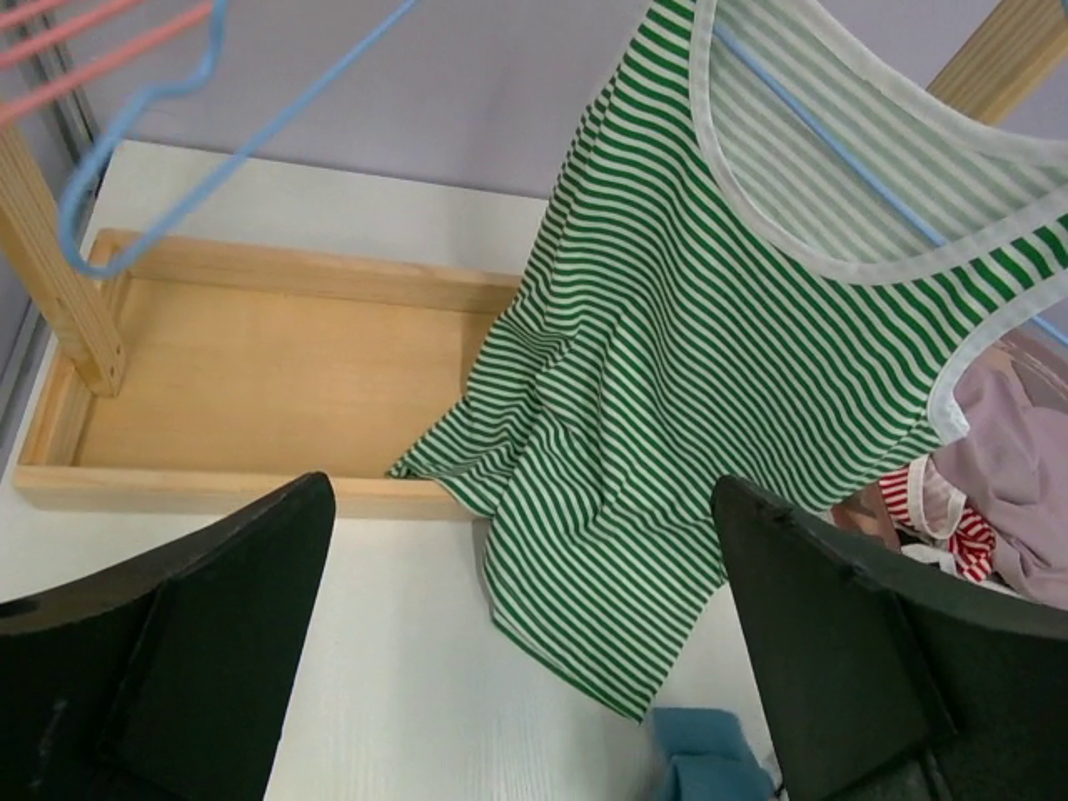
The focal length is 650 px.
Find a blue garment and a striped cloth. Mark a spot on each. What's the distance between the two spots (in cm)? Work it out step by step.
Blue garment: pixel (713, 766), depth ≈ 45.1 cm
Striped cloth: pixel (728, 309), depth ≈ 45.1 cm
Difference across the image ≈ 31.9 cm
Depth difference = 45.1 − 45.1 = 0.0 cm
Distance = √(difference across the image² + depth difference²) = √(31.9² + 0.0²) = 31.9 cm
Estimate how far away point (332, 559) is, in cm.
52.1
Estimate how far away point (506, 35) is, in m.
0.602
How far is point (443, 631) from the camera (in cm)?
51.6
